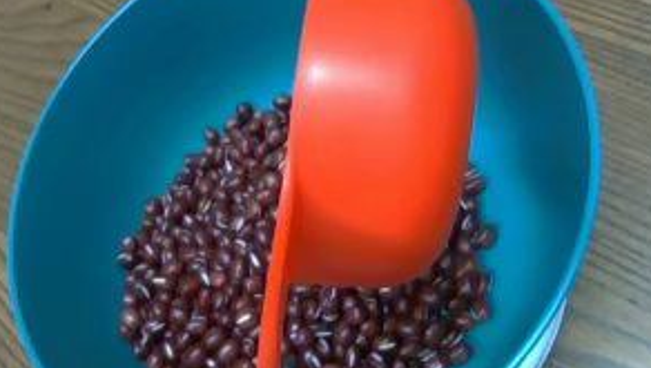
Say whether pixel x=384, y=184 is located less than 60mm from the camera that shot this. no
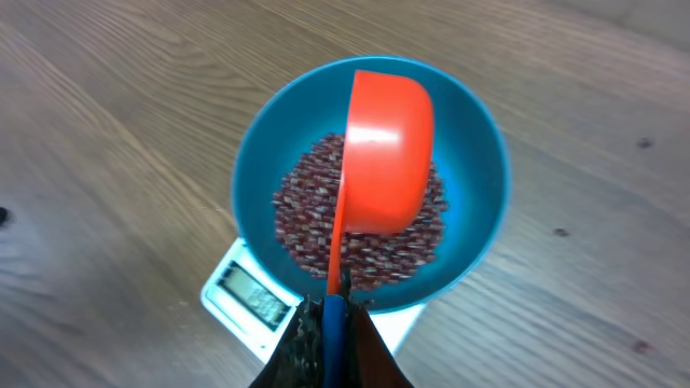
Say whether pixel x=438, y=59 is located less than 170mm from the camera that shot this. no
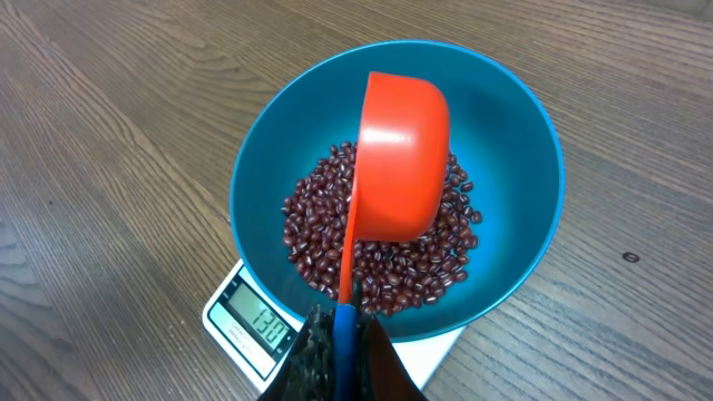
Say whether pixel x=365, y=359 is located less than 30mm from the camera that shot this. no
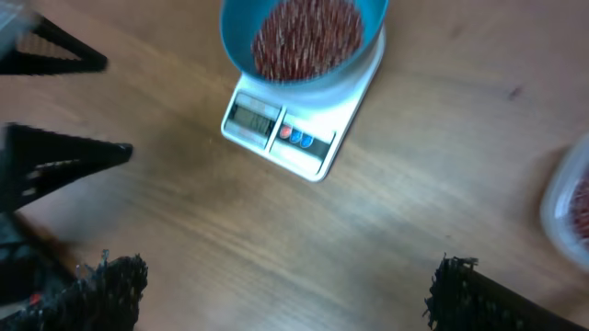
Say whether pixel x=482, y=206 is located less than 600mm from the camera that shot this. yes
